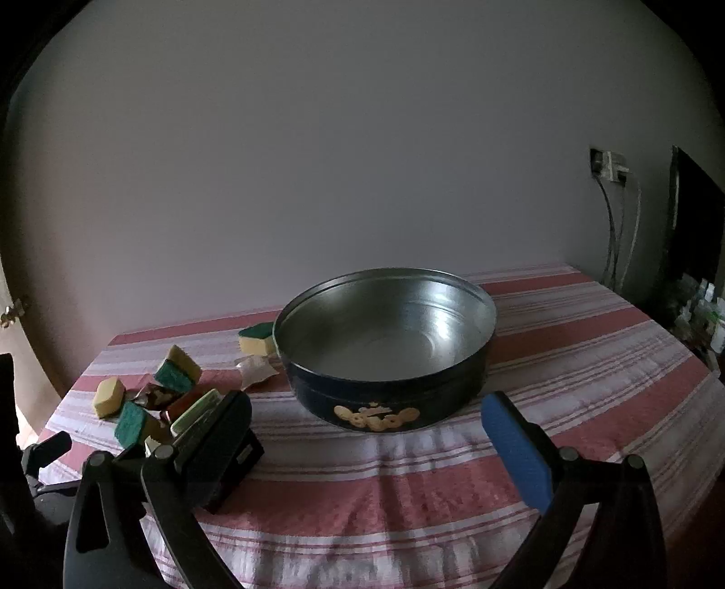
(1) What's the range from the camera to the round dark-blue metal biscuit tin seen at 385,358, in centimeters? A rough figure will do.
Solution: 38 centimeters
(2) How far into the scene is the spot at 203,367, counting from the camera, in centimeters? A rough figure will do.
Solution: 42 centimeters
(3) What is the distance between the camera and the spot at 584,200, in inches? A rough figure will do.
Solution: 18 inches
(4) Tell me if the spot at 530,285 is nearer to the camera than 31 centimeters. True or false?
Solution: false
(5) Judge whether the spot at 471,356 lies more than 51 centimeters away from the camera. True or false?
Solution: false
